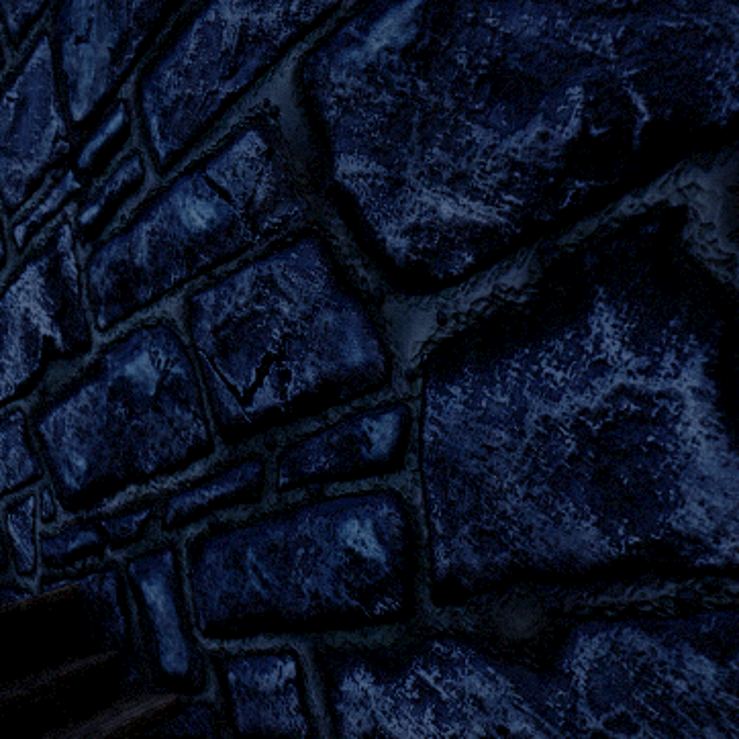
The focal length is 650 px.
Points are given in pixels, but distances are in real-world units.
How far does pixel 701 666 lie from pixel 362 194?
1.43 meters

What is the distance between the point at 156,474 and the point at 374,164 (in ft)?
4.91

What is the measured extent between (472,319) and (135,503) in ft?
5.62

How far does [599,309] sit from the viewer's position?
154 cm

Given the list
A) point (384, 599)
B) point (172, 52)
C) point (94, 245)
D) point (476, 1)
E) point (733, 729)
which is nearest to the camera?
point (733, 729)

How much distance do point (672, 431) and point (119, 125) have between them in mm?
2295

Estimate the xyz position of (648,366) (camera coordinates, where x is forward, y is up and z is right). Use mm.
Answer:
(1484, 0, 595)

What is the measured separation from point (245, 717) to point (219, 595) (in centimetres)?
46

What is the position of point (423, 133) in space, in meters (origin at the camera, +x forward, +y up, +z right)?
(1.79, 0.62, 0.13)

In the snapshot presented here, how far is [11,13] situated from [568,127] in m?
2.88

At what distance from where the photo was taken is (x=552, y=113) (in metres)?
1.59

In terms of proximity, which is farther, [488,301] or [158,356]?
[158,356]

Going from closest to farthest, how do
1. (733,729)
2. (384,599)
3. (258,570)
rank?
(733,729), (384,599), (258,570)

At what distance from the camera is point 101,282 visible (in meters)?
2.74

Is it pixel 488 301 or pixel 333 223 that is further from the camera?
pixel 333 223

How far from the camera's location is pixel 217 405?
2.32 metres

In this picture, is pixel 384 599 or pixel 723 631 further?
pixel 384 599

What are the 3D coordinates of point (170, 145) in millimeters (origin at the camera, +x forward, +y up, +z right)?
(2419, 820, -746)

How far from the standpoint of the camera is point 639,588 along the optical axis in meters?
1.50

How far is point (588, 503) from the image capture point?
5.13ft

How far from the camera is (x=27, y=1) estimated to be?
9.80 feet

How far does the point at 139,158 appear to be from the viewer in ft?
8.32

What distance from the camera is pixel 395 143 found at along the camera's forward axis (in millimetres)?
1846
